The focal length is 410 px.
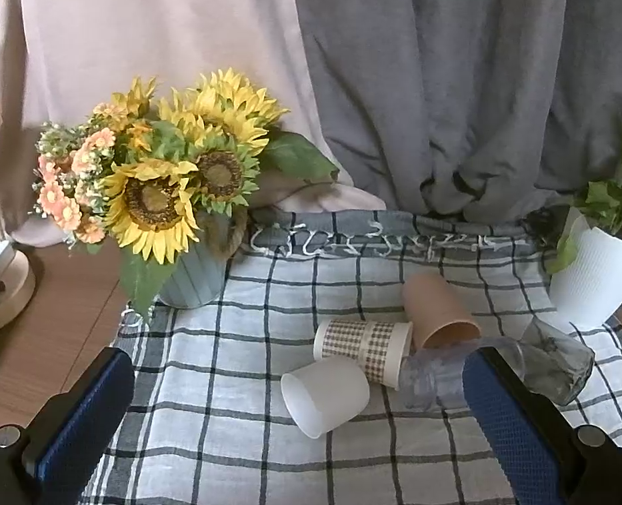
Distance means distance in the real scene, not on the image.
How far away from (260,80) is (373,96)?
0.467 ft

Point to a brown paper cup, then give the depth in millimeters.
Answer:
(437, 313), 418 millimeters

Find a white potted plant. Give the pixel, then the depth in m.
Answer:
(600,280), 0.423 m

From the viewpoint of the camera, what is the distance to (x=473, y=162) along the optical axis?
53.6cm

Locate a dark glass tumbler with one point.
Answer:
(560,366)

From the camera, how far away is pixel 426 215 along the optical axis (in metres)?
0.622

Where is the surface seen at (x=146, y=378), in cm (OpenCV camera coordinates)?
(-17.8, 13.9, 40.7)

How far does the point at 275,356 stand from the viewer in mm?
446

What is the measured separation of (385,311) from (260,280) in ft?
0.563

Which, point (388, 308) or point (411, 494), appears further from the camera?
point (388, 308)

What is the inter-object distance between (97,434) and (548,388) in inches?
17.79

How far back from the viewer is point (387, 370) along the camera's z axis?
38.1 cm

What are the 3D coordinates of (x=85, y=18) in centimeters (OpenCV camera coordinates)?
(-27.7, -28.6, 38.6)

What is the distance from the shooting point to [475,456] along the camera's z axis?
0.344m

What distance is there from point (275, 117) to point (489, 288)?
0.371 m

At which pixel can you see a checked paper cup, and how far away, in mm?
(363,350), 393 mm

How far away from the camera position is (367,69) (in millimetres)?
463

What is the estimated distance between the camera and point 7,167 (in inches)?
21.19

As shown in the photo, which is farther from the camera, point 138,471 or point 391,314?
point 391,314

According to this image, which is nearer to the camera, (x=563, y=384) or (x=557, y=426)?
(x=557, y=426)

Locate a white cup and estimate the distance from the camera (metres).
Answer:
(327, 394), 0.350 metres

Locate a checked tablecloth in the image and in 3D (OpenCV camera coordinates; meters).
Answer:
(270,503), at (-0.034, 0.221, 0.310)

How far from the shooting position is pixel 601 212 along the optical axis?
0.388 meters
